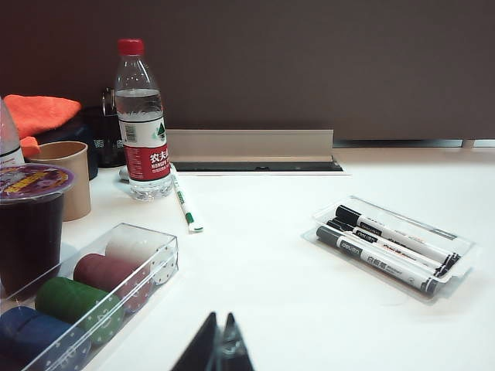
Q1. State whether the dark cup appears left or right of the gripper. Reply in plain English.
A1. That's left.

Q2. how far is the box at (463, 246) in front of gripper along the direction its pointing
I need it in centimeters. Reply in plain English.
A2. About 24.1 cm along the axis.

Q3. Am I, at my fingertips, closer than 52 cm to the markers? Answer yes or no.
A3. yes

Q4. How far in front of the tool tip does the white-green pen sit along the gripper's axis, ignoring sideways offset (centimeters)? Reply in plain English.
A4. Close to 36.9 cm.

